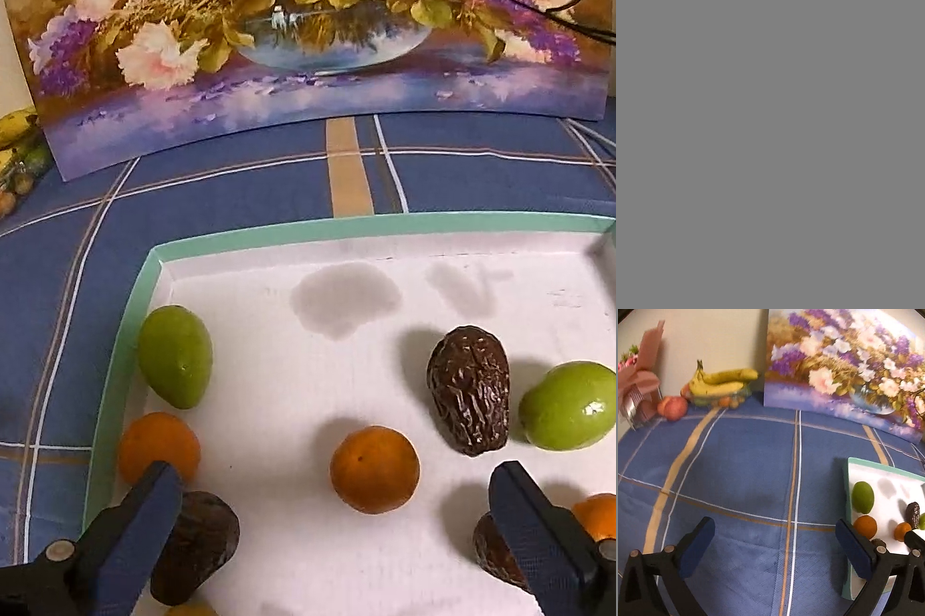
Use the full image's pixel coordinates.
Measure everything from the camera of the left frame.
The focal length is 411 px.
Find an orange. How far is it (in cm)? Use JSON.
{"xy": [375, 468], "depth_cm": 15.2}
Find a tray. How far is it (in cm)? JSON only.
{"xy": [121, 355], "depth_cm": 19.4}
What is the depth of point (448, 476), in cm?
17.3
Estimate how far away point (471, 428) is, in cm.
16.4
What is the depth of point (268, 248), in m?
0.232
